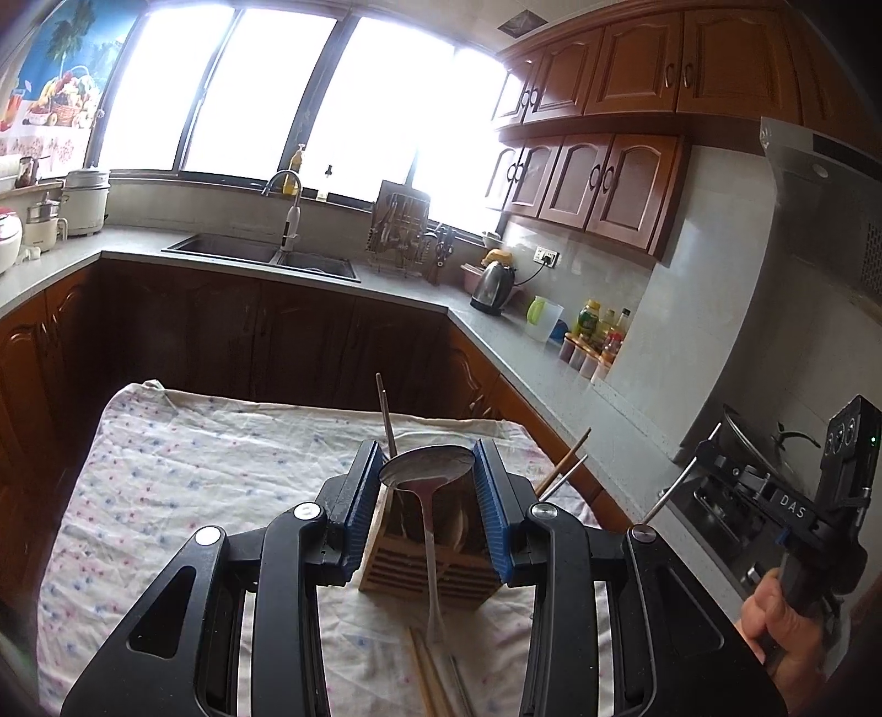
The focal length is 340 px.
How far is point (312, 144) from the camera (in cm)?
146.7
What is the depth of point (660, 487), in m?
0.562
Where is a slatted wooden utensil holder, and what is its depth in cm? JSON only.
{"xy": [396, 549], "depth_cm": 26.8}
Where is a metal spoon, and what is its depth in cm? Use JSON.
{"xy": [418, 471], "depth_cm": 10.6}
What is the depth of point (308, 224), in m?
1.490
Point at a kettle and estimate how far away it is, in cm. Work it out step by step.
Location: (497, 279)
Edges: (478, 280), (509, 294)
Apparent size = sqrt((509 - 478)^2 + (294 - 280)^2) = 34 px
True size ≈ 14.8 cm
Distance = focal length * true size / apparent size = 340 * 14.8 / 34 = 148.0 cm
